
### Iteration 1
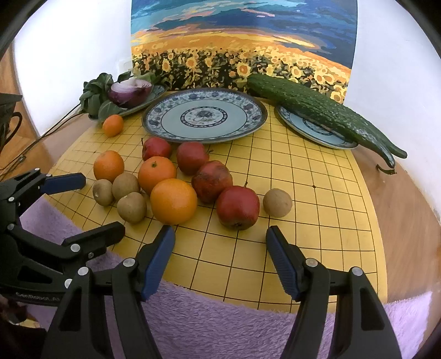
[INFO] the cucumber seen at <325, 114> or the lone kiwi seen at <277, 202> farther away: cucumber

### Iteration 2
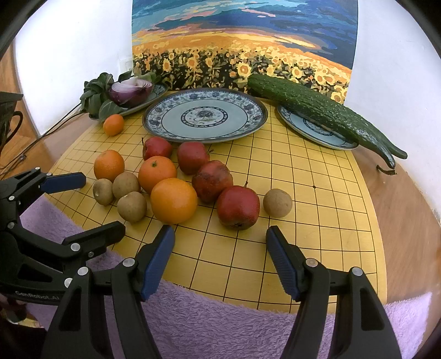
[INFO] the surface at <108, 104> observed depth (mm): 207
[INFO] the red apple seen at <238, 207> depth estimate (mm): 108
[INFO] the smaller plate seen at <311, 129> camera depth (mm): 221

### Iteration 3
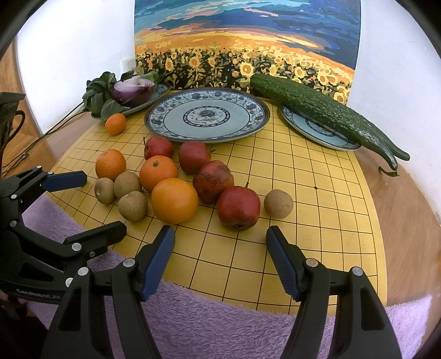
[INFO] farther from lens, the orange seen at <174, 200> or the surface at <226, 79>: surface at <226, 79>
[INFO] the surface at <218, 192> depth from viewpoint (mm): 127
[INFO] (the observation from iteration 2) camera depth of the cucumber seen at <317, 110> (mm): 197
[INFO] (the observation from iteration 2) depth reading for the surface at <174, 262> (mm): 109
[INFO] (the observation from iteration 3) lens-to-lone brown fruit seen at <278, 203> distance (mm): 121
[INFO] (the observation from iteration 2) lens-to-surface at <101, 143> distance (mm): 204
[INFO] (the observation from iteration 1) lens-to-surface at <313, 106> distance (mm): 198
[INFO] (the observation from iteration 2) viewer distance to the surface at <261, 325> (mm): 75
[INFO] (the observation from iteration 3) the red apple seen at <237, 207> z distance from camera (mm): 108
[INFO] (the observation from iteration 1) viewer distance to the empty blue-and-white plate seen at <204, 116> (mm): 231
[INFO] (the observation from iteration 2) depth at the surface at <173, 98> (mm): 259
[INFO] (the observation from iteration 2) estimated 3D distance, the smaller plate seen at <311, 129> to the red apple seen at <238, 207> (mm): 196
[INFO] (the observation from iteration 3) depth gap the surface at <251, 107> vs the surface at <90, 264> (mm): 149
